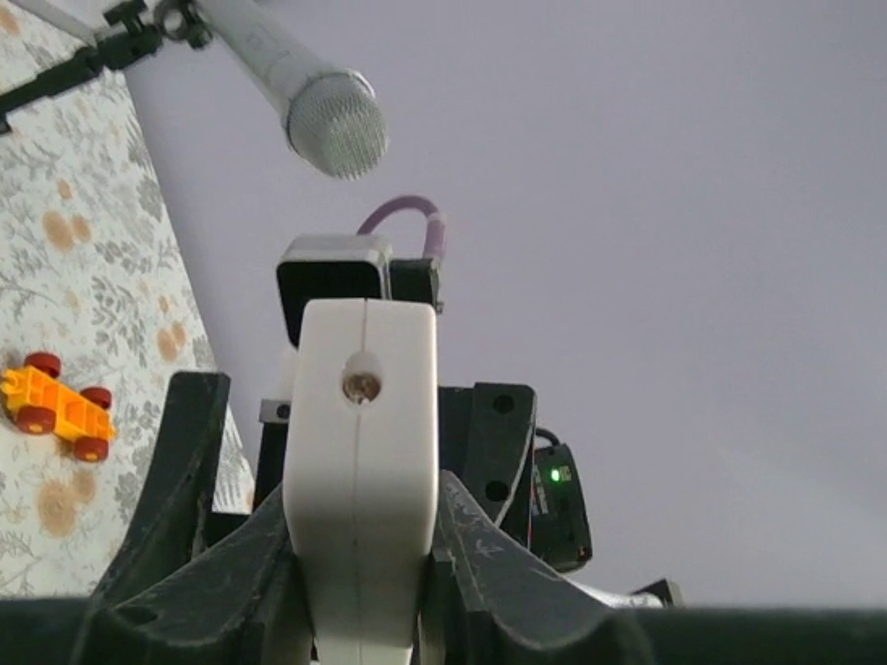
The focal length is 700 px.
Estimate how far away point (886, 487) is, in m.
0.806
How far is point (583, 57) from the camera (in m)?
0.788
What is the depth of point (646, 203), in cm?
80.2
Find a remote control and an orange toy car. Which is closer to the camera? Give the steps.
Remote control: pixel (360, 470), depth ~ 9.1 cm
Orange toy car: pixel (59, 403), depth ~ 55.0 cm
Compare the depths: 9.1 < 55.0
Answer: remote control
